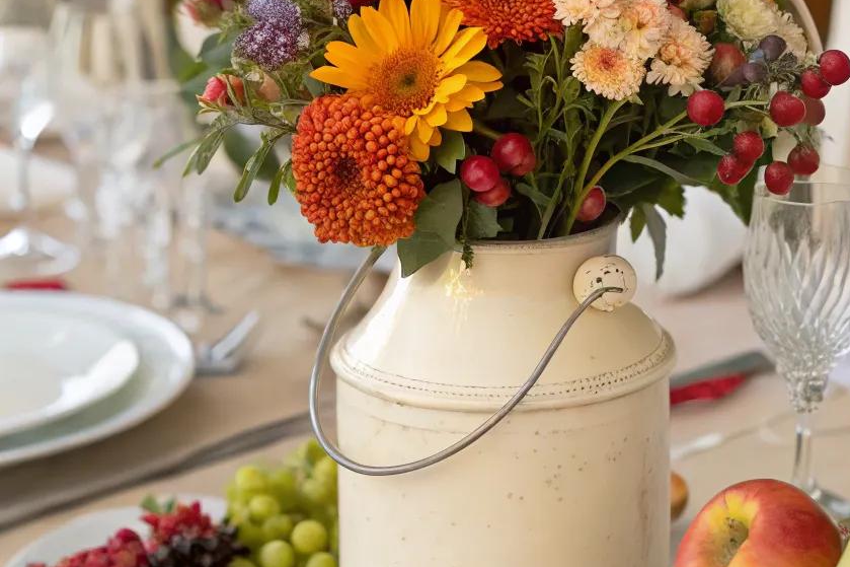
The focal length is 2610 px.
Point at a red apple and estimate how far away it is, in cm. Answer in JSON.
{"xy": [755, 565], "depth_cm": 105.6}
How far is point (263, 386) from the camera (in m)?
1.686
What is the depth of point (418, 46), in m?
1.093
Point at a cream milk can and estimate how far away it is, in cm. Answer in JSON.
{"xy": [503, 541], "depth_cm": 114.4}
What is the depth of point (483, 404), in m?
1.127
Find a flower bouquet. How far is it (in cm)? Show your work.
Location: (498, 21)
Endpoints: (190, 7), (848, 64)
Apparent size = √((848 − 190)² + (64 − 7)²) = 660 px
Real size ≈ 28.4 cm
Distance from the camera = focal length × real size / apparent size = 2610 × 28.4 / 660 = 112.3 cm
